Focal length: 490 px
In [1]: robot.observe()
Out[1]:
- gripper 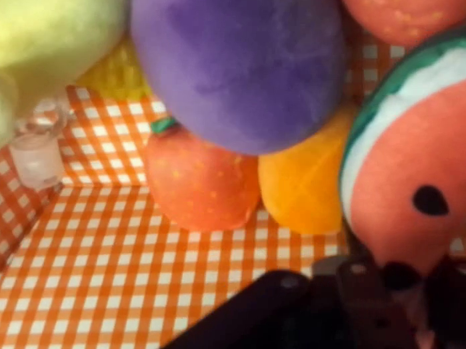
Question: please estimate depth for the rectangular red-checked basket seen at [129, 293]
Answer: 0.220 metres

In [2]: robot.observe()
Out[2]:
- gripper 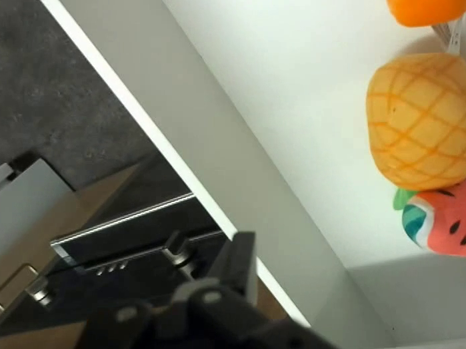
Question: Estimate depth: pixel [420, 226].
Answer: 0.324 metres

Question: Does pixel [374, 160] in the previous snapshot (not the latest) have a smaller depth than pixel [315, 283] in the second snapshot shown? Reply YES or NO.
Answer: YES

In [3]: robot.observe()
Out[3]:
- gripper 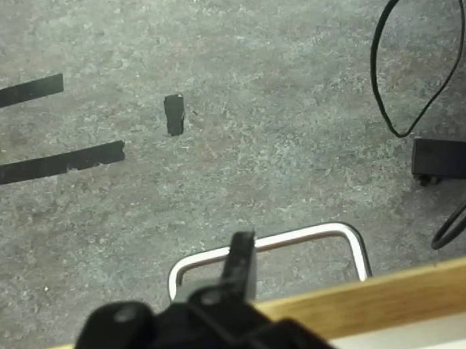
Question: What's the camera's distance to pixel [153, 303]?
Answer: 1.061 metres

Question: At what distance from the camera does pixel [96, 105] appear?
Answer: 1.213 metres

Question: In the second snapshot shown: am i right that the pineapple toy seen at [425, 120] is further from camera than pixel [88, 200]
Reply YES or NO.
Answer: NO

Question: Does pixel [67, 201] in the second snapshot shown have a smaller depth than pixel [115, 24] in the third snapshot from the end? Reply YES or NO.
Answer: NO

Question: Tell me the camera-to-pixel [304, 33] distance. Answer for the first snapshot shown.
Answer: 0.129 metres

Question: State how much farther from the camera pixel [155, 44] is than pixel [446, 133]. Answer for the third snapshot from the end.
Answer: 0.024 metres

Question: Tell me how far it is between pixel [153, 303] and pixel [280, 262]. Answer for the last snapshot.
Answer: 0.290 metres

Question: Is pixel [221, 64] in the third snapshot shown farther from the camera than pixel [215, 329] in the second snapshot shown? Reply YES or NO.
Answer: YES

